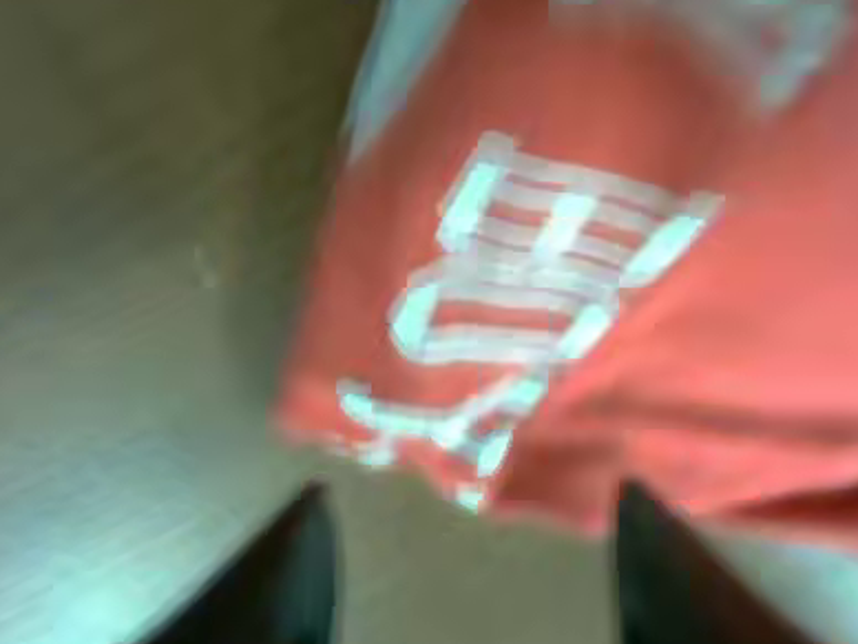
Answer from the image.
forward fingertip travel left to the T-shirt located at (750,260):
5.1 cm
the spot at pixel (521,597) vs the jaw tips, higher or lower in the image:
Lower
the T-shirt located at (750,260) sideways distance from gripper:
Right 5.2 cm
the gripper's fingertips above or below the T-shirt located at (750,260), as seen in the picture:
Below
